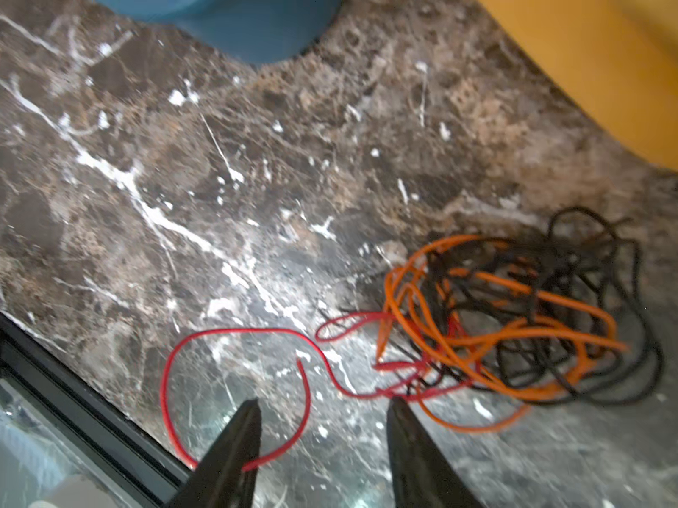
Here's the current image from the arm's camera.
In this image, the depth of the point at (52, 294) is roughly 21.5 cm.
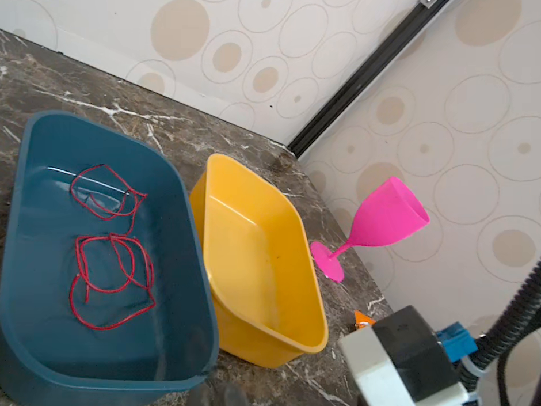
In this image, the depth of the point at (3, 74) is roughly 40.5 cm.
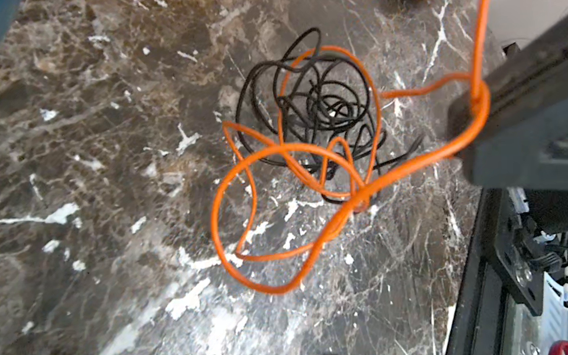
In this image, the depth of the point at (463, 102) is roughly 9.2 cm.
